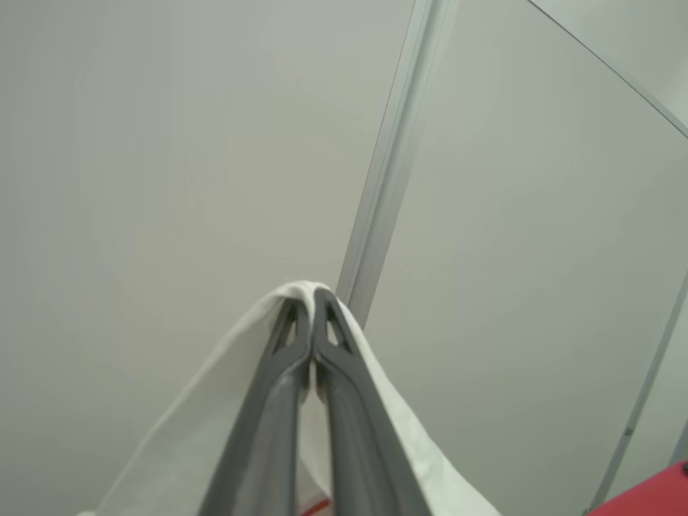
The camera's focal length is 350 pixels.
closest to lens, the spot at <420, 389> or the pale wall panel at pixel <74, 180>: the pale wall panel at pixel <74, 180>
